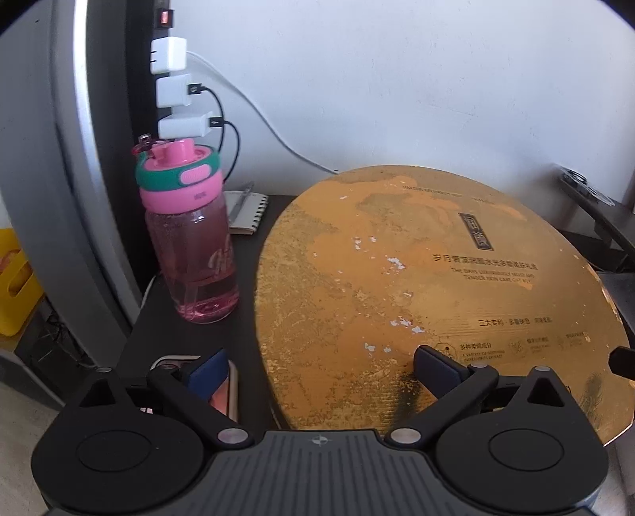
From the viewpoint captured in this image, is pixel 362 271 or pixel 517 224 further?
pixel 517 224

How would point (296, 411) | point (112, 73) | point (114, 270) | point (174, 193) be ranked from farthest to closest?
1. point (114, 270)
2. point (112, 73)
3. point (174, 193)
4. point (296, 411)

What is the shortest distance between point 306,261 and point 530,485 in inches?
6.70

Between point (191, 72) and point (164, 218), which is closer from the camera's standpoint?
point (164, 218)

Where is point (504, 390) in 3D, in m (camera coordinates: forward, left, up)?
(0.082, -0.063, -0.039)

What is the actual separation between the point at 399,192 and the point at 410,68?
0.879 feet

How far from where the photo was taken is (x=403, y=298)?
0.582ft

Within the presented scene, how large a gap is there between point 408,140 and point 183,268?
0.398 m

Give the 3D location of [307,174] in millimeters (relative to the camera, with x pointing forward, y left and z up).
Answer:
(477, 25, 174)

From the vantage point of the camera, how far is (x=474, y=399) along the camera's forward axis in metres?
0.073

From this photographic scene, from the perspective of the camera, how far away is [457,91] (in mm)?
373

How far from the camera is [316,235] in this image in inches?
8.17

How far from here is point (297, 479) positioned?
0.151 ft

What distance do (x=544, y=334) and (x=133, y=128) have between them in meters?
0.492

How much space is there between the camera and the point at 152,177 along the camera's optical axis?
17.5 centimetres

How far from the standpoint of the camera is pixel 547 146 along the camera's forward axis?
1.365 ft

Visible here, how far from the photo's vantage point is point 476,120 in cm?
40.3

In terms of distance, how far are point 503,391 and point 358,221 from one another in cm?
16.8

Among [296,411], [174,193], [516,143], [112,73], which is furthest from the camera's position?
[516,143]

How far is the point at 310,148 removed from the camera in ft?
1.459

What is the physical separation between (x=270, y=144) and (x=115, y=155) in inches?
9.69

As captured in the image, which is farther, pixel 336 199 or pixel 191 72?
pixel 191 72

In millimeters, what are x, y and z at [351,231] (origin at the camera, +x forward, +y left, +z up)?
(215, -21, 34)
